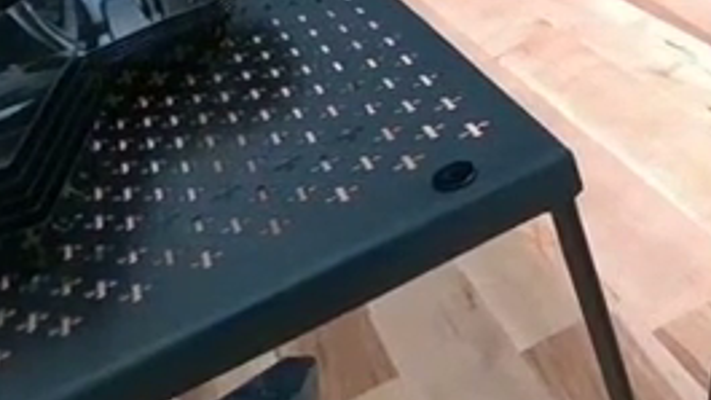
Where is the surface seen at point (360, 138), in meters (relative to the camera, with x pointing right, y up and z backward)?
(0.002, 0.014, -0.203)

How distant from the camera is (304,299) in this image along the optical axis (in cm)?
17.0

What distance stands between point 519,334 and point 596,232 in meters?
0.063

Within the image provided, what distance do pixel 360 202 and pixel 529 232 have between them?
20.5 centimetres

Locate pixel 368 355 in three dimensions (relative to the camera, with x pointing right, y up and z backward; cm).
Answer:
(0.6, -6.2, -34.6)

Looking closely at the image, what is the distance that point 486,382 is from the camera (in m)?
0.310

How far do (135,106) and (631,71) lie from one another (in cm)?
28.7

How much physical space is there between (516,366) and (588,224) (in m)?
0.083

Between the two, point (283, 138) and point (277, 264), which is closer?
point (277, 264)

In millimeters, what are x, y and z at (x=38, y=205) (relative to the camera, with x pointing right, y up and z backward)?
(-70, -1, -202)

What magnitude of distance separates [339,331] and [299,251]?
0.193 metres

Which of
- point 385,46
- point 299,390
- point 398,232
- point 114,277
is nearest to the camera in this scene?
point 299,390

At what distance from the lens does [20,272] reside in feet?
0.681

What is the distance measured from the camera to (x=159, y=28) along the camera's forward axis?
0.263 m

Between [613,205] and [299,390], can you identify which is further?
[613,205]

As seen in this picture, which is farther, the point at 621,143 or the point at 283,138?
the point at 621,143

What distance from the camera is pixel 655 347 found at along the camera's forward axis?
0.965ft

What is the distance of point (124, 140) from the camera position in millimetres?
246

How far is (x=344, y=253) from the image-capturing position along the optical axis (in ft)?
0.559

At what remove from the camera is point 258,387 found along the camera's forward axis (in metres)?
0.095

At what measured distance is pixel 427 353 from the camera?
13.18 inches

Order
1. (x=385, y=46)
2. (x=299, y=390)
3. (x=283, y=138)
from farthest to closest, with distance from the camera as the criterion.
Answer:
1. (x=385, y=46)
2. (x=283, y=138)
3. (x=299, y=390)
